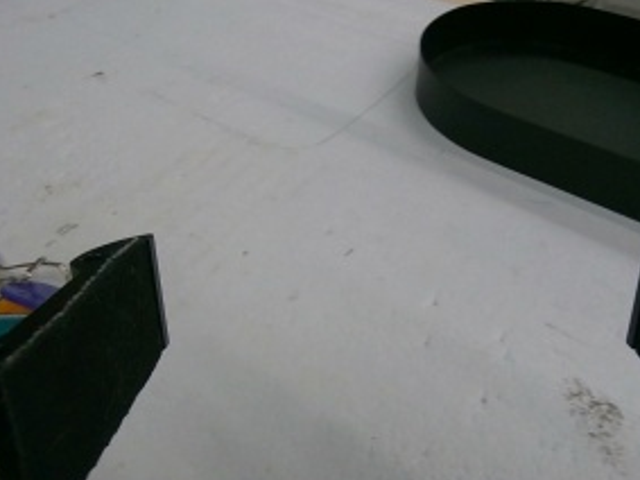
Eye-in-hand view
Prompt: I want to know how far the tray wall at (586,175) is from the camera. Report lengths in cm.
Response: 22.6 centimetres

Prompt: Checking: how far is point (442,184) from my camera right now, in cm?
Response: 24.5 centimetres

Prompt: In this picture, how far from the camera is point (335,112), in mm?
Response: 289 millimetres

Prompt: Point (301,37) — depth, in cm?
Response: 35.7 centimetres

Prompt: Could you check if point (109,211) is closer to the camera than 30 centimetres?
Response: Yes

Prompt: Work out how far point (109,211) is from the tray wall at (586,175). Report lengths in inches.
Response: 8.9 inches

